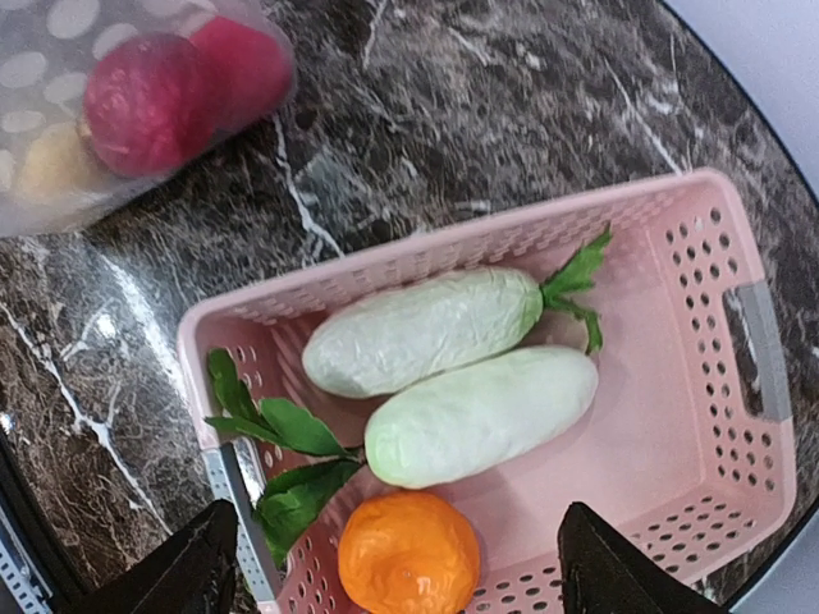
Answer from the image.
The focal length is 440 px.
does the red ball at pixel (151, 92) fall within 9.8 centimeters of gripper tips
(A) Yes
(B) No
(B)
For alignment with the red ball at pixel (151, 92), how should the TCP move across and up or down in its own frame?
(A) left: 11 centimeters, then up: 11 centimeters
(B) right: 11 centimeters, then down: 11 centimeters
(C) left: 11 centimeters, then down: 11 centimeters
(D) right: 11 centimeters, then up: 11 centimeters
(A)
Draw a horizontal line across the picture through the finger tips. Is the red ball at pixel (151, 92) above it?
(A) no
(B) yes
(B)
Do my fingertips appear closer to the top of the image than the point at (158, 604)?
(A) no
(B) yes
(B)
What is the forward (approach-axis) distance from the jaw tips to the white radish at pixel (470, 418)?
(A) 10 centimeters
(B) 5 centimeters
(A)
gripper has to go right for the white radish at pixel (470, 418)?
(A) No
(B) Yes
(B)
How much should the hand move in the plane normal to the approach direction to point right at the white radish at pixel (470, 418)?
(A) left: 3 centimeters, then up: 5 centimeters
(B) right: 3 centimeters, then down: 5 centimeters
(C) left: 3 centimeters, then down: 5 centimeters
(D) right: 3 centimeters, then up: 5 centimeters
(B)
